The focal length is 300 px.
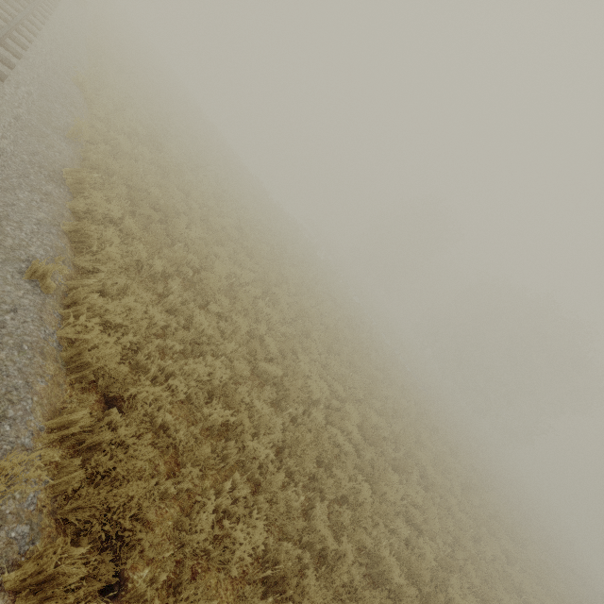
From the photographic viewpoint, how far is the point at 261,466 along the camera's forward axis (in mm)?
5832

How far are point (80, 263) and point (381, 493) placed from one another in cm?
899

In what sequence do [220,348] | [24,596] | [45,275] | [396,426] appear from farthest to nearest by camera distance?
[396,426]
[220,348]
[45,275]
[24,596]

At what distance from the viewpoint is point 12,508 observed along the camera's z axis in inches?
105

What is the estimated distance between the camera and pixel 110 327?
5.20m

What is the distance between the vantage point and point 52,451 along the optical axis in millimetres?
3223

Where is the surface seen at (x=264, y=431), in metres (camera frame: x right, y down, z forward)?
(-0.76, 2.66, 6.18)

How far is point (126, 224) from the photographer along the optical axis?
700 cm

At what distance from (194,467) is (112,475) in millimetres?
1450

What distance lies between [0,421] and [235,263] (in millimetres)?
9182

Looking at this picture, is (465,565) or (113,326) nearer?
(113,326)

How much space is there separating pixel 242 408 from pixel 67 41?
16.9 metres

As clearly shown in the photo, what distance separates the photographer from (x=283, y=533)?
5.35 meters

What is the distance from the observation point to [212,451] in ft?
17.1

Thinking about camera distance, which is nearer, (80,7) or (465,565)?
(465,565)

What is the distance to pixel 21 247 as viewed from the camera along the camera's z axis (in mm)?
4398

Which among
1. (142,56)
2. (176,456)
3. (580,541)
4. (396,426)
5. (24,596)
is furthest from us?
(580,541)

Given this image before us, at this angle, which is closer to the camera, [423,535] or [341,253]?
[423,535]

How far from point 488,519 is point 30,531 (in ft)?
62.9

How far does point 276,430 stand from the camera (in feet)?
22.2
